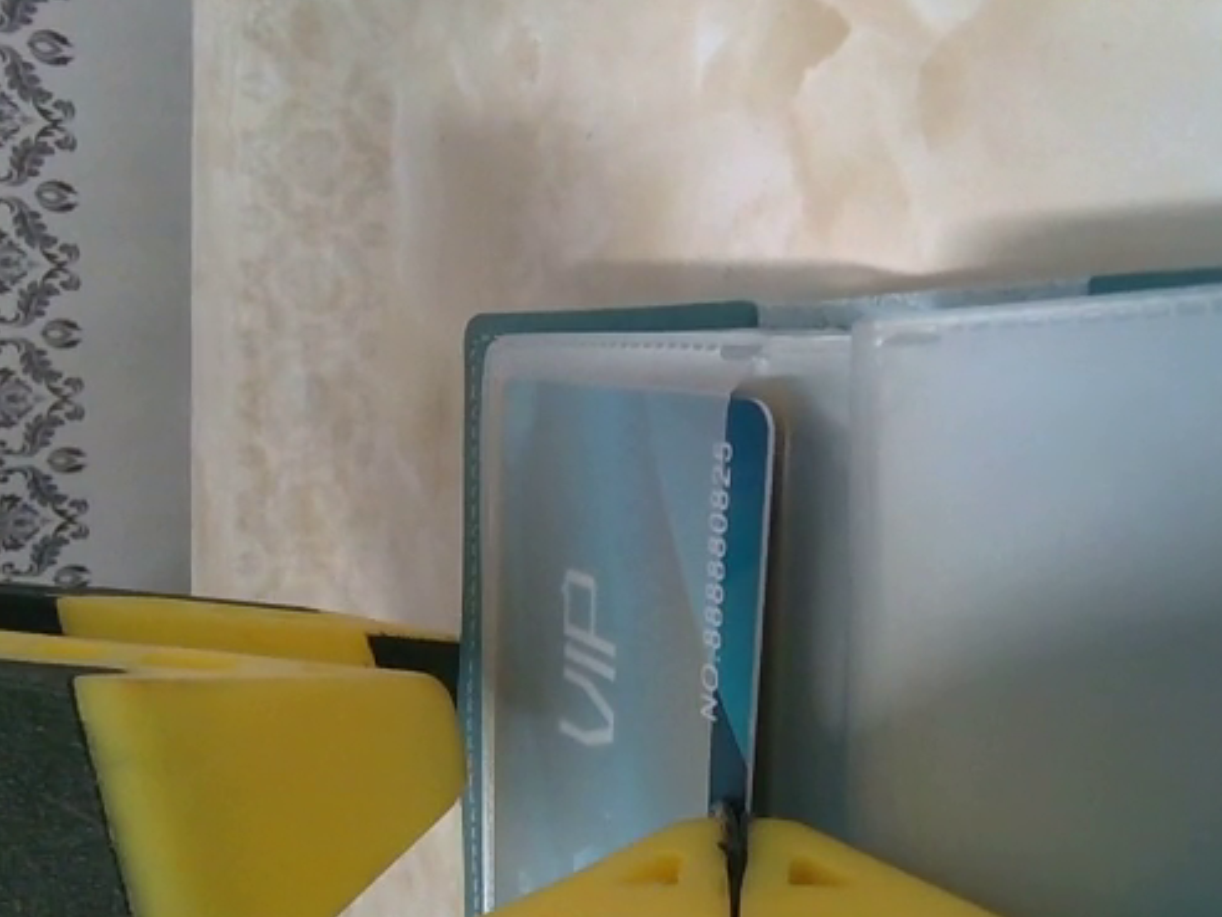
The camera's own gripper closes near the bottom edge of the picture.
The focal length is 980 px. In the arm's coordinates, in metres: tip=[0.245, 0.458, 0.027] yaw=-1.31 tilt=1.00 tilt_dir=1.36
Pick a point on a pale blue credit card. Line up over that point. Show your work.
Pale blue credit card: pixel (622, 572)
Spot straight below the gripper: (821, 848)
Offset right in the image ≈ -0.033 m
Offset up in the image ≈ 0.025 m
Image right, in the arm's axes = (cos(yaw), sin(yaw)) = (cos(-1.31), sin(-1.31)) = (0.258, -0.966)
Image up, in the arm's axes = (-sin(yaw), cos(yaw)) = (0.966, 0.258)
Move = offset right * image right + offset up * image up = -0.033 * (0.258, -0.966) + 0.025 * (0.966, 0.258) = (0.016, 0.038) m
New position = tip + move = (0.245, 0.458) + (0.016, 0.038) = (0.261, 0.496) m
Distance to move = sqrt(0.016^2 + 0.038^2) = 0.041 m
Lined up before the move (within 0.02 m)? 0.041 >= 0.02, so no
